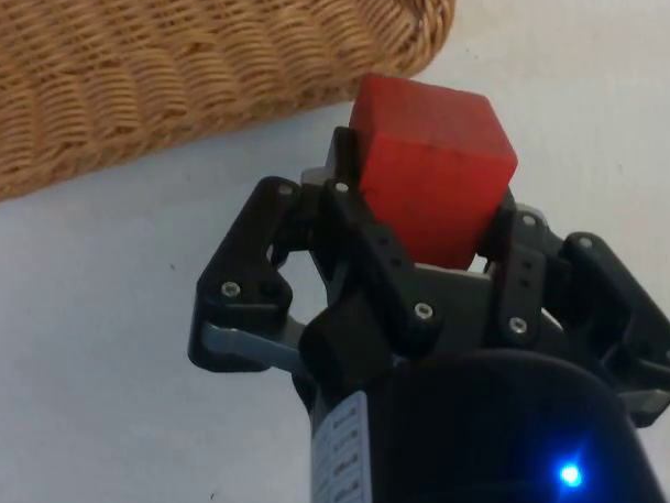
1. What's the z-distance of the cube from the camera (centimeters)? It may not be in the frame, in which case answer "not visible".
19.9cm
